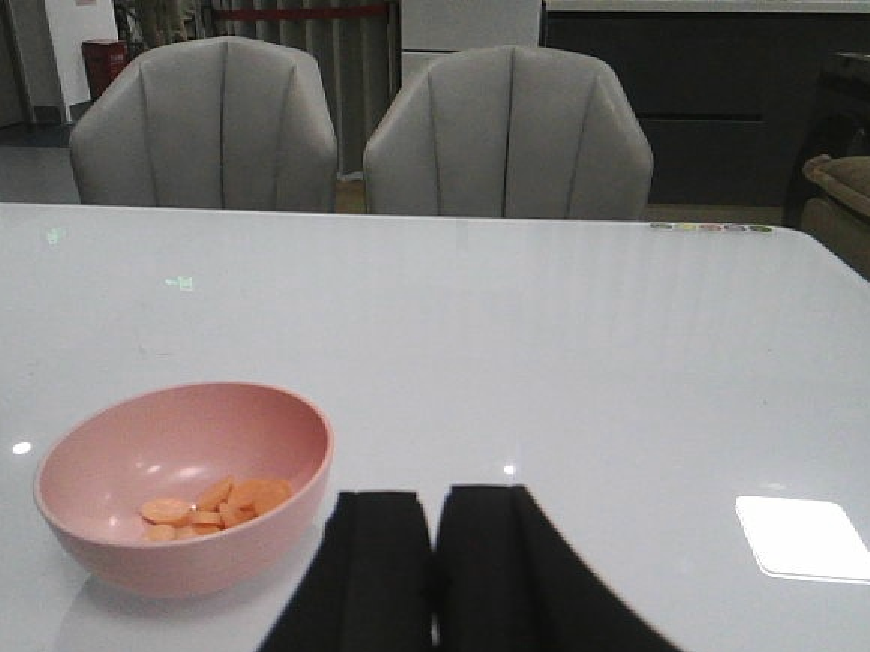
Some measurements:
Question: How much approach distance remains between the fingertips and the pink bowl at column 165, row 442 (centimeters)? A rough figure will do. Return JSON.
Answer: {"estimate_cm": 26}

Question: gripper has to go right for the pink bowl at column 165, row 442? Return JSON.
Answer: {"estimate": false}

